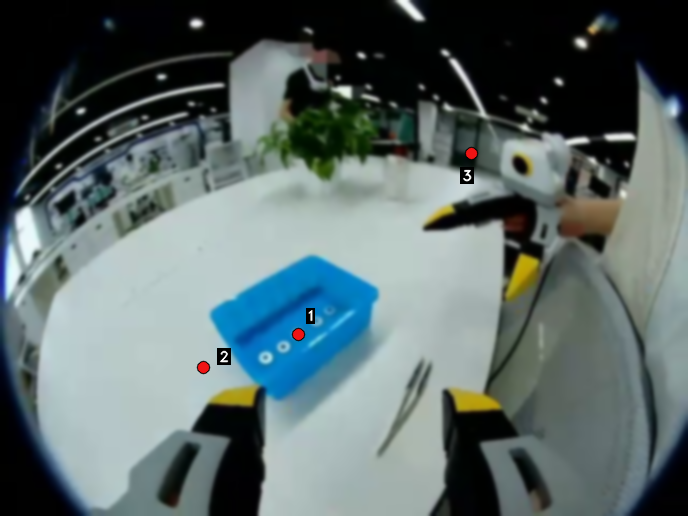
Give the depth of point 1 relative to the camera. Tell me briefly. Approximately 26.9cm.
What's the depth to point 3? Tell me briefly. Close to 450.0cm.
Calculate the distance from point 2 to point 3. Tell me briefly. approx 619.6cm
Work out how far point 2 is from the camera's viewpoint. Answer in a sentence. It's about 21.7cm away.
